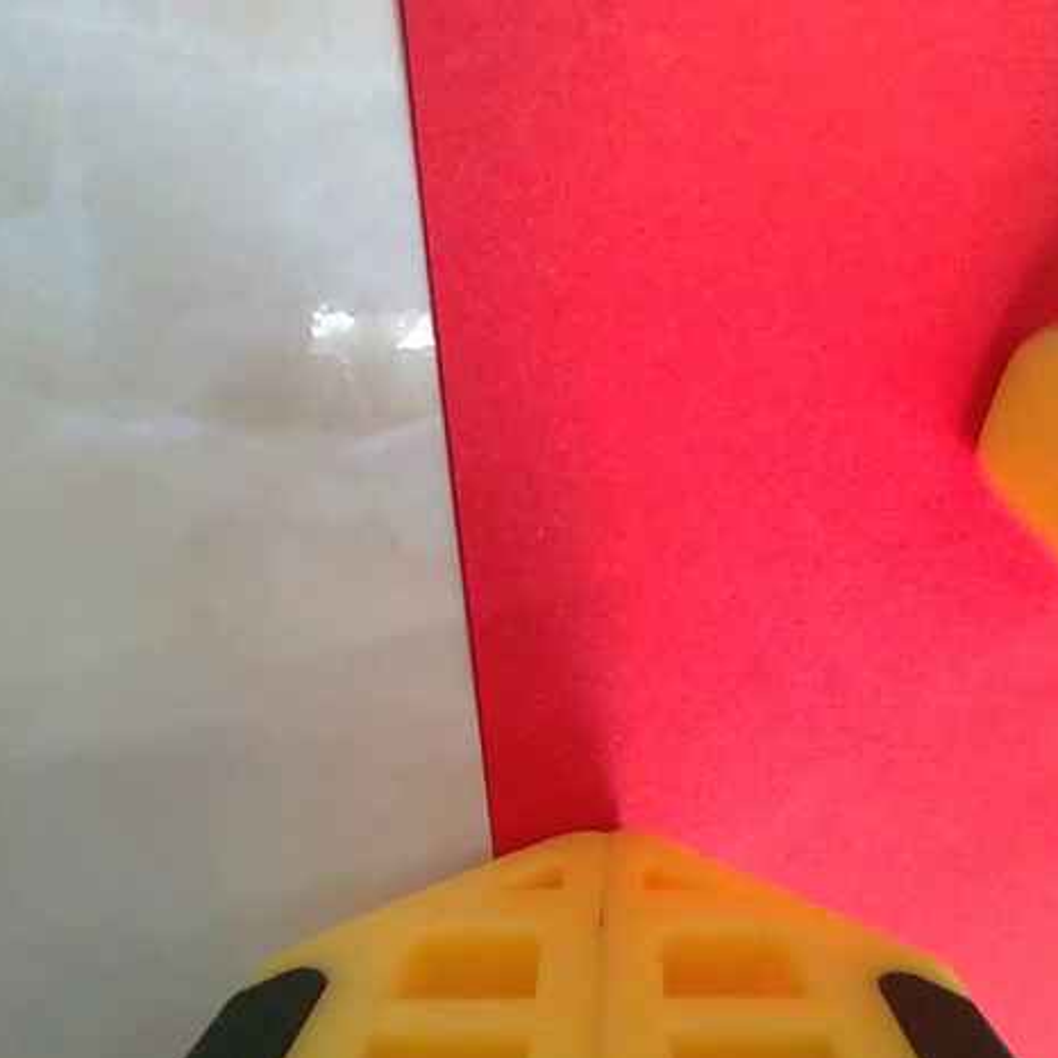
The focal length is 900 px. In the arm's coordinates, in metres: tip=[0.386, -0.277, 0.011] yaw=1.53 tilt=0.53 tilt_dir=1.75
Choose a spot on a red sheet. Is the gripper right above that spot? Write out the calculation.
Red sheet: at (748, 244)
Where the gripper would land: (601, 878)
Gap right in the picture: about 0.013 m
Gap up in the picture: about 0.063 m
Picture right, in the arm's axes = (cos(yaw), sin(yaw)) = (cos(1.53), sin(1.53)) = (0.041, 0.999)
Picture up, in the arm's axes = (-sin(yaw), cos(yaw)) = (-0.999, 0.041)
Move = gap right * picture right + gap up * picture up = 0.013 * (0.041, 0.999) + 0.063 * (-0.999, 0.041) = (-0.062, 0.016) m
Goal = tip + move = (0.386, -0.277) + (-0.062, 0.016) = (0.324, -0.261) m
Length of the move = sqrt((-0.062)^2 + 0.016^2) = 0.064 m
Lined up (within 0.02 m)? 0.064 >= 0.02, so no
